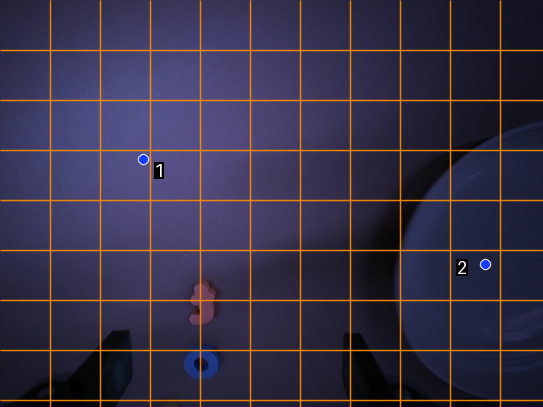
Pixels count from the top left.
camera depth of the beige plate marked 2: 25.9 centimetres
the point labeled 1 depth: 23.5 centimetres
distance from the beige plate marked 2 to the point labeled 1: 25.0 centimetres
